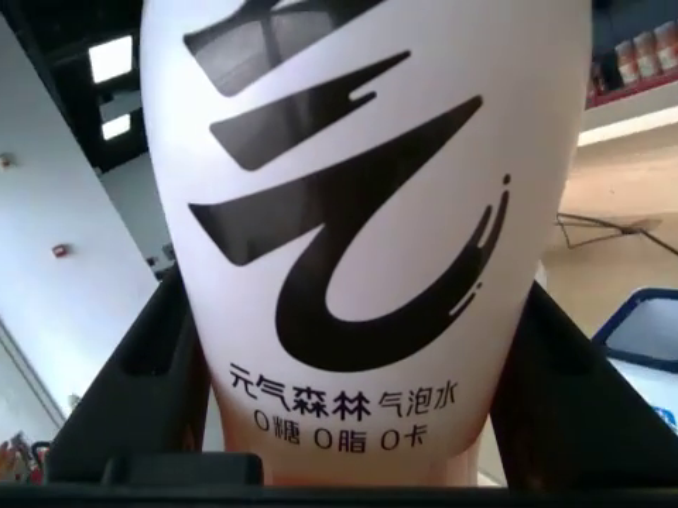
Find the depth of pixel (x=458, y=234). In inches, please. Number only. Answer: 2.5
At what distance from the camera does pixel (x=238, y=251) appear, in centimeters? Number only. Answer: 6.4
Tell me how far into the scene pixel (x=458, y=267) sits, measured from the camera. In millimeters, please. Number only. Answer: 66
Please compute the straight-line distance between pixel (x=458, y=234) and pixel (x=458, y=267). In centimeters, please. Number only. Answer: 0.5
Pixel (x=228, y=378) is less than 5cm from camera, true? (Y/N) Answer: N
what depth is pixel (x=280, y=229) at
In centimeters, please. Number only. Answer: 6.1
